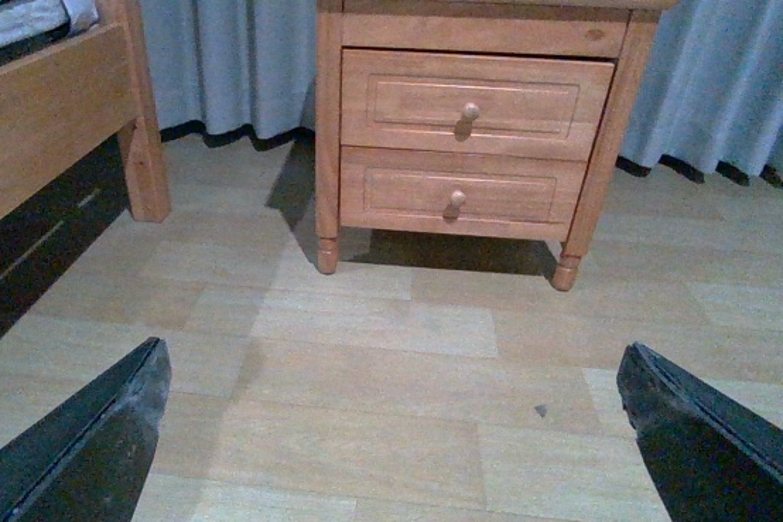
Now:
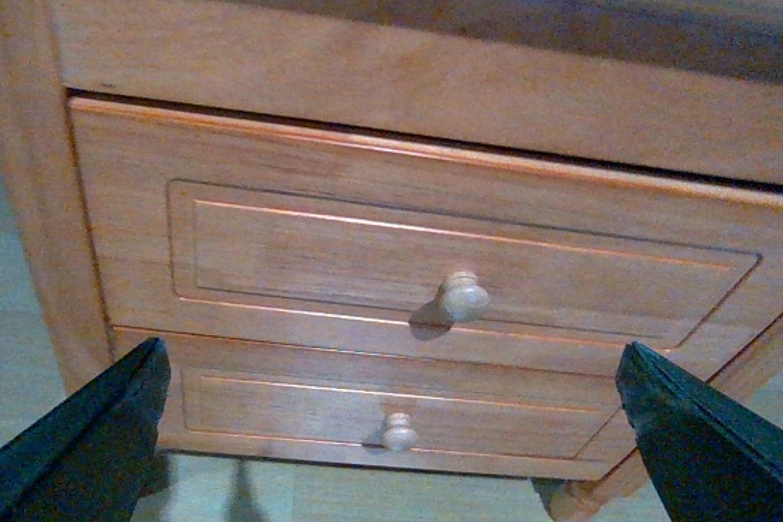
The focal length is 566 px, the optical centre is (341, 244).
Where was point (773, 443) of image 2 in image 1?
on the gripper
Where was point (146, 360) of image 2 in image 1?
on the gripper
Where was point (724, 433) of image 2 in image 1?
on the gripper
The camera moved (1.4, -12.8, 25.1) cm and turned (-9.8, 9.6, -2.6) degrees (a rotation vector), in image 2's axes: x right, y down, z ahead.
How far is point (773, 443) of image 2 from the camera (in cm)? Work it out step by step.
Same point in image 1: it moves with the camera, so can't triangulate
Estimated depth: about 7.3 cm
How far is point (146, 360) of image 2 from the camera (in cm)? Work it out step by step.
Same point in image 1: it moves with the camera, so can't triangulate
Estimated depth: about 9.1 cm
